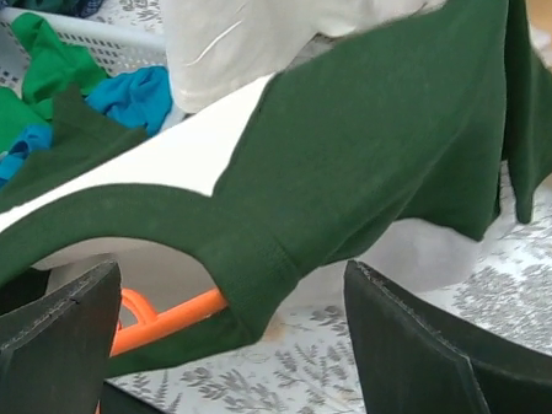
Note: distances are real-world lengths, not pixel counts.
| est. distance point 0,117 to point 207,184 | 42.0 cm. |
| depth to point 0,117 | 50.0 cm. |
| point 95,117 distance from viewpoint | 45.1 cm. |
